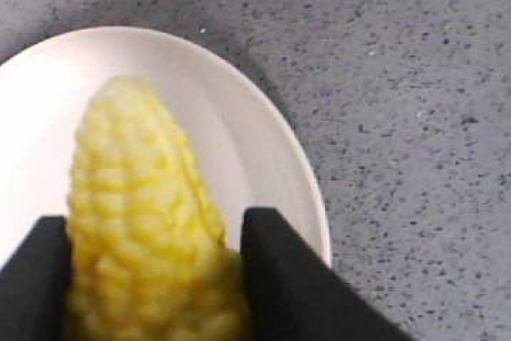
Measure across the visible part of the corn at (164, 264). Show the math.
True span ≈ 2.4 cm
Opposite edges: (73, 264), (240, 264)
Span in the image = 240 - 73 = 167 px
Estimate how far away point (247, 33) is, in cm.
32.8
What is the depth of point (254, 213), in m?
0.113
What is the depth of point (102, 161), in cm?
10.2
